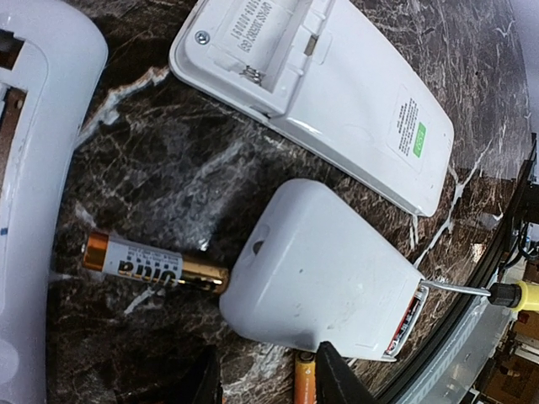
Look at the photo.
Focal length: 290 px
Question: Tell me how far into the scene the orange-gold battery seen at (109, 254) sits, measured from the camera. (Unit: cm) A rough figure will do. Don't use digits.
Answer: Seven centimetres.

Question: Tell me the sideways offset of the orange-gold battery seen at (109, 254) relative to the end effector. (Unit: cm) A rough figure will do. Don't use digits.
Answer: Left by four centimetres.

